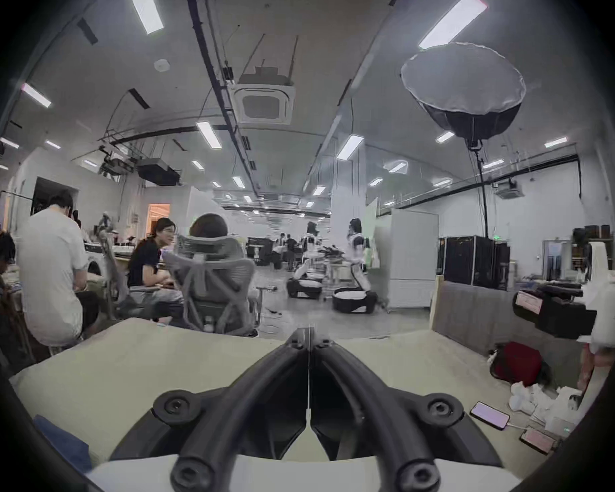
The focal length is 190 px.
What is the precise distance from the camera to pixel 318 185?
7.38 m

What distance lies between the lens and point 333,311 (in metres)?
2.95

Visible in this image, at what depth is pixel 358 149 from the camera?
6.01 meters

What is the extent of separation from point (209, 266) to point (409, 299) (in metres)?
3.24

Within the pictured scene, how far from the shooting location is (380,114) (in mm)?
4268

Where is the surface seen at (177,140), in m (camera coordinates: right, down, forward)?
(-4.700, -3.858, 5.161)

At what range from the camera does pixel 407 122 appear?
14.168ft

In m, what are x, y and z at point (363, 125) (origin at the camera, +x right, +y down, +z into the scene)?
(1.727, -3.751, 5.005)

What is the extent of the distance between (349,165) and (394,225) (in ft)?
12.69

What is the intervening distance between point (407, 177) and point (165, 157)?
9.52m

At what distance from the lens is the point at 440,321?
97.2 cm

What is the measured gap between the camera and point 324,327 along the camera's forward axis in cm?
225.3

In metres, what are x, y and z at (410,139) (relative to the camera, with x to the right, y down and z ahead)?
(3.464, -3.632, 5.175)

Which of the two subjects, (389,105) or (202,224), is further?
(389,105)

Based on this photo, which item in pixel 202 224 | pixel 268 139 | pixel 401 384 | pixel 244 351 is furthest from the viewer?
pixel 268 139

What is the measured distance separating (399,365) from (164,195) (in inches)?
306.90

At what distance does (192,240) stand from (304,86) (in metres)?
4.59

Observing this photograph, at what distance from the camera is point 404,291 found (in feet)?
9.77

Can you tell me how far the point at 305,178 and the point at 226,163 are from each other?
3392mm

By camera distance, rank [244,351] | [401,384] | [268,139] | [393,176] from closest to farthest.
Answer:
1. [401,384]
2. [244,351]
3. [268,139]
4. [393,176]

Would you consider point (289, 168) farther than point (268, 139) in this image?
Yes

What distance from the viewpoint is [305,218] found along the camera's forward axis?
7.97 metres

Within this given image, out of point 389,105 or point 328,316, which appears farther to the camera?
point 389,105
